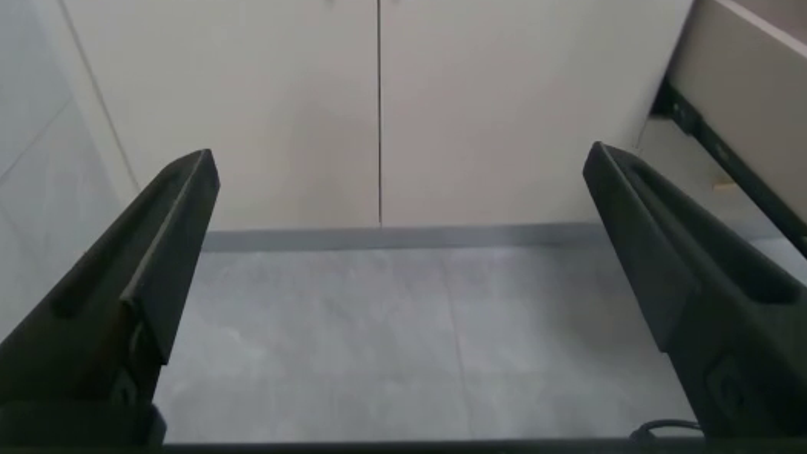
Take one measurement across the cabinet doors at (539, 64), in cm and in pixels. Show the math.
Physical span ~ 40.2 cm
Opposite edges: (379, 64), (666, 64)
Span in pixels = 666 - 379 = 287 px
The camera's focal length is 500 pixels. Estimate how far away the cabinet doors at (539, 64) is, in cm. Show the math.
Distance from the camera = focal length * physical span / span in pixels = 500 * 40.2 / 287 = 70.0 cm
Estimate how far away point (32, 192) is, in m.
0.63
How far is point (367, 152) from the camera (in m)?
0.80
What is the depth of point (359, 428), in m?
0.74
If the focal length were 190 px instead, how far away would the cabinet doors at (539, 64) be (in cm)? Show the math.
Distance from the camera = focal length * physical span / span in pixels = 190 * 40.2 / 287 = 26.6 cm
